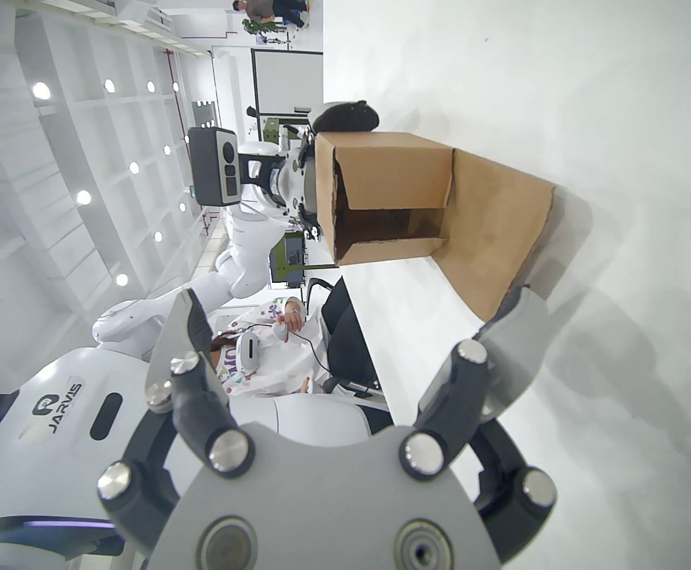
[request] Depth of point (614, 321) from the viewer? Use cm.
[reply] 8.3
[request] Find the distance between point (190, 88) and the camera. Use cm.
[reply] 571.2
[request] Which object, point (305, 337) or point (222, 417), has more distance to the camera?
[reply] point (305, 337)
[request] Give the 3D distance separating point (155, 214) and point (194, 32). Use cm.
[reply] 391.5
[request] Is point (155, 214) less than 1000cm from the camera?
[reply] Yes
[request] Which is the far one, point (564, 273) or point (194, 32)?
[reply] point (194, 32)
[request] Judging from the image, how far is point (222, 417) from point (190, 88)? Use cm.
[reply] 786.7
